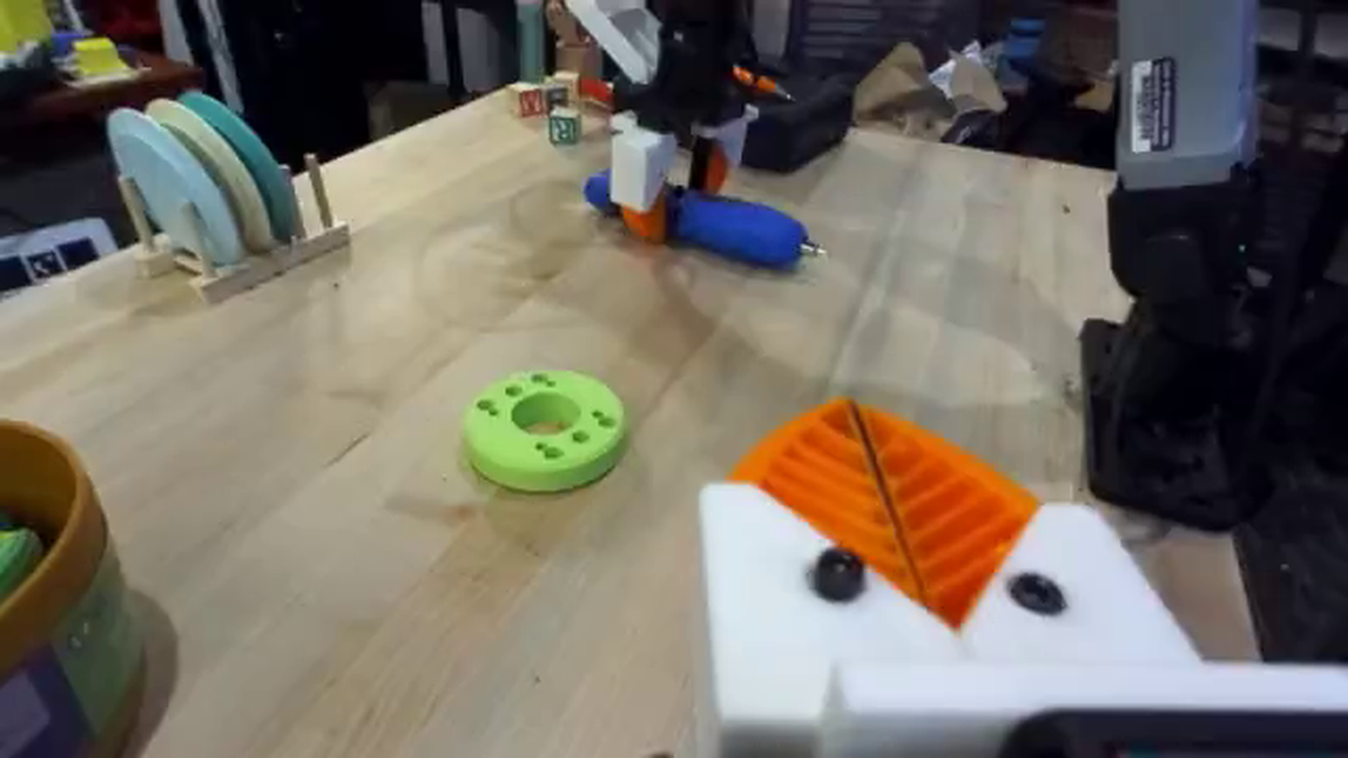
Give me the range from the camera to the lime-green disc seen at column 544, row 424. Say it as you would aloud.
forty-four centimetres
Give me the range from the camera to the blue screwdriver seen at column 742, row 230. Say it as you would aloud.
sixty centimetres
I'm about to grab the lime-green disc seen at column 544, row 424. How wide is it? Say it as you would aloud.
eight centimetres
